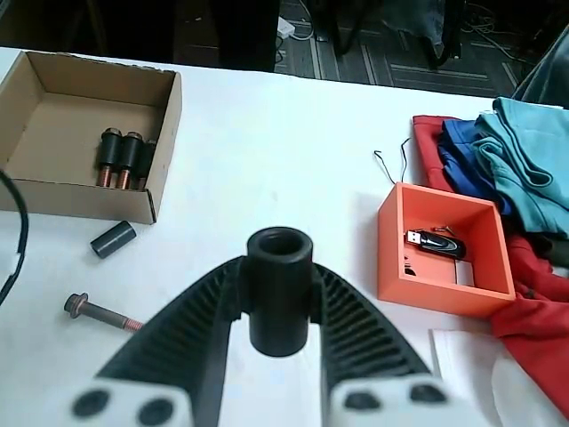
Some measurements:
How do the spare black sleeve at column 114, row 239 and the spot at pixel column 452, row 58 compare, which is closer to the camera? the spare black sleeve at column 114, row 239
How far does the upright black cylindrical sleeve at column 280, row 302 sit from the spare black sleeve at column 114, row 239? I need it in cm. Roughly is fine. 26 cm
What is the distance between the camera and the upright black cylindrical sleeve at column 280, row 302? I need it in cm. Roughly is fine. 12 cm
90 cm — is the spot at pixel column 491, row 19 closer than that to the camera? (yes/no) no
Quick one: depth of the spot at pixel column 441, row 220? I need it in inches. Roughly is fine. 16 in
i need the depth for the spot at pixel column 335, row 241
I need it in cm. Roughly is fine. 39 cm
